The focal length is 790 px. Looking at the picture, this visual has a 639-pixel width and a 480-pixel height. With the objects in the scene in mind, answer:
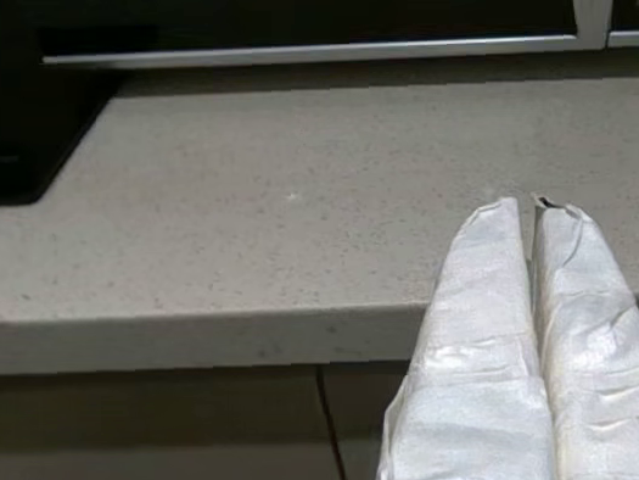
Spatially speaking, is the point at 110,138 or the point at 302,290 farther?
the point at 110,138

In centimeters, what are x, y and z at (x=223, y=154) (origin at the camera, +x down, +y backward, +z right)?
(-5.2, -50.2, -5.7)

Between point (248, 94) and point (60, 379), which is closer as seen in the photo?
point (60, 379)

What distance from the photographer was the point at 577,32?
0.486m

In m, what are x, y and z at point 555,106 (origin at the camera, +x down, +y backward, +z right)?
(-0.086, -0.494, 0.151)

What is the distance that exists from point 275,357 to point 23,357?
0.124 metres

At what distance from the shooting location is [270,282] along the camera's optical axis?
39.8cm

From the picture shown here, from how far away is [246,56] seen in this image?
0.536 m

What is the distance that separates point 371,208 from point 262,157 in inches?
3.60

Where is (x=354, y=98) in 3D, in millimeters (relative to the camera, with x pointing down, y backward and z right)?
(-95, -537, 25)

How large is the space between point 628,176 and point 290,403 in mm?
225

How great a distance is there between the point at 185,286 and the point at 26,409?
0.413ft

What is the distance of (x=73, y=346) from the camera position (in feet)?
1.329

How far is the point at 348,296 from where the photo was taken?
14.96 inches

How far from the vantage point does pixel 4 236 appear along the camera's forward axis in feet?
1.525

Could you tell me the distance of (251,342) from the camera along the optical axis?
389mm

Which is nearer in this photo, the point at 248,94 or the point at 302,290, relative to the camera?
the point at 302,290

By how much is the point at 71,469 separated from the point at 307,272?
204 mm

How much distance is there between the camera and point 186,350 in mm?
398

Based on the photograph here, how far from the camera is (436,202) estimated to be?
430 mm
